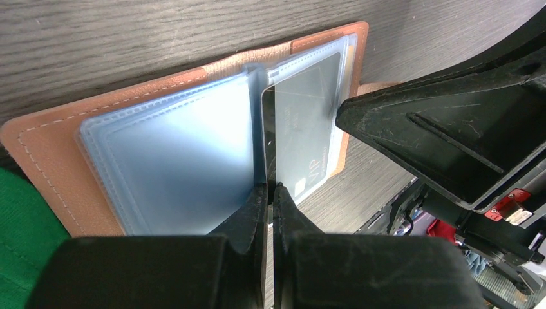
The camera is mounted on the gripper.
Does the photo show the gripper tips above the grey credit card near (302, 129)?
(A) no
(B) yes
(A) no
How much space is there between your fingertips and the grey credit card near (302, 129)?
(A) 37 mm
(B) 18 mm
(A) 37 mm
